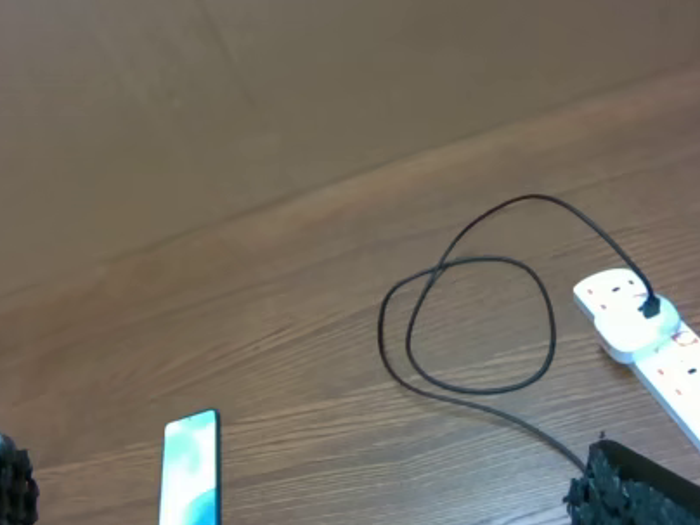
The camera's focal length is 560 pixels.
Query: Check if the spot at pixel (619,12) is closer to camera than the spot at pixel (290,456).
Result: No.
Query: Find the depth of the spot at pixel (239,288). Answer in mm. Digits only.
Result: 825
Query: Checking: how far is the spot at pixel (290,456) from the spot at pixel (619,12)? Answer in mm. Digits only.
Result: 703
